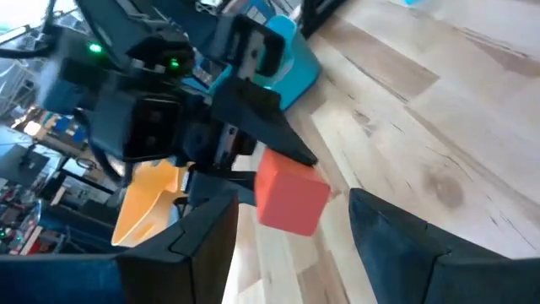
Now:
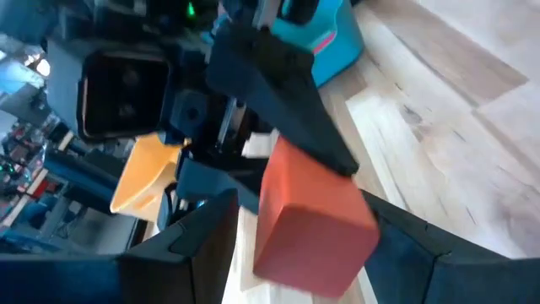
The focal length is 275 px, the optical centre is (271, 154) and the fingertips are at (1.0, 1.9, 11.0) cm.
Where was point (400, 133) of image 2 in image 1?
[354, 133]
